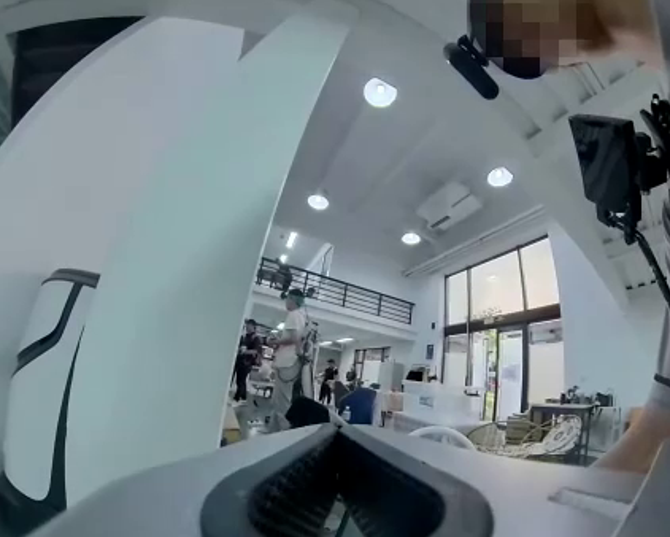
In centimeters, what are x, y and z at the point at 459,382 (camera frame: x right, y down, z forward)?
(321.9, 281.5, 526.9)

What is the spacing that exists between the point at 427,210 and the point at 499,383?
175.67 inches

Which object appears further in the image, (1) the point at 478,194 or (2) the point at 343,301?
(2) the point at 343,301

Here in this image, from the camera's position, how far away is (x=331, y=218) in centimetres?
701.3

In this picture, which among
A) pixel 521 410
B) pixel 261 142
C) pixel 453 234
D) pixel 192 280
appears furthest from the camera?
pixel 453 234

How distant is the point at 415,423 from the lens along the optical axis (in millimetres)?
1544

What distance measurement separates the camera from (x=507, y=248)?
5449mm

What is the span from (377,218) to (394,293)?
2370 mm

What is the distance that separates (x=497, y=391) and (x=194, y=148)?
6.368 m

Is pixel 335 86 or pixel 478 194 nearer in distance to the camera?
pixel 335 86

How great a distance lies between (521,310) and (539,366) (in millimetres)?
1316

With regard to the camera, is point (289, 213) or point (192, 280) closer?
point (192, 280)

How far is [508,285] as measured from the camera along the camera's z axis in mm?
5153

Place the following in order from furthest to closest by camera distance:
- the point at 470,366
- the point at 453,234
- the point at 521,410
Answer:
the point at 453,234 > the point at 470,366 > the point at 521,410

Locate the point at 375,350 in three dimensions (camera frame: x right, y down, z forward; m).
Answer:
(1.368, 2.712, 7.619)

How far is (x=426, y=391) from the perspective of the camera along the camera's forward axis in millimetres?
1662

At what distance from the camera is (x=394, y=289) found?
744.8 cm

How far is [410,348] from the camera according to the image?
22.760 ft

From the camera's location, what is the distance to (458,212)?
540.9 centimetres

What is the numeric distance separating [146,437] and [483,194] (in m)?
6.825

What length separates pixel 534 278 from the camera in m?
4.614

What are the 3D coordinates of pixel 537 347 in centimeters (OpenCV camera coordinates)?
(432.4, 151.5, 402.3)
